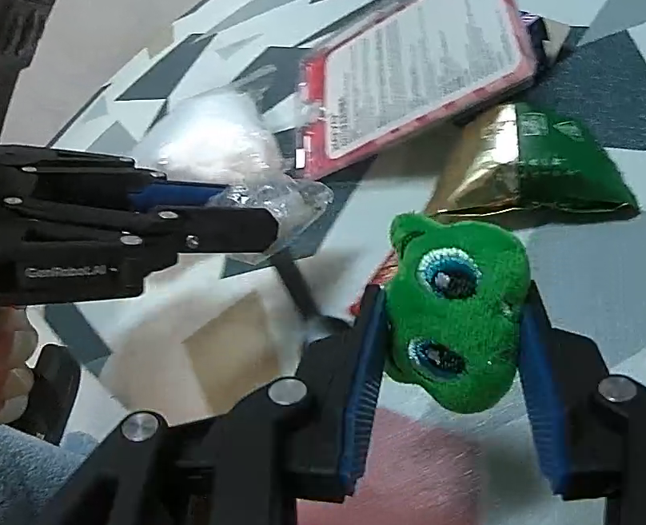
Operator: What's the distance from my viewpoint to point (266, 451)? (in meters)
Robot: ~0.071 m
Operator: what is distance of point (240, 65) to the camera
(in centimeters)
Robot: ~45.8 cm
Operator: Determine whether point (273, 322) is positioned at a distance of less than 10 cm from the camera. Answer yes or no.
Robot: No
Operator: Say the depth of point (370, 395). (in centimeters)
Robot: ~9.5 cm
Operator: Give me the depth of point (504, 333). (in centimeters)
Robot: ~10.2 cm
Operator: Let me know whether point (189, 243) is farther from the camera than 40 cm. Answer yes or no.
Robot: No
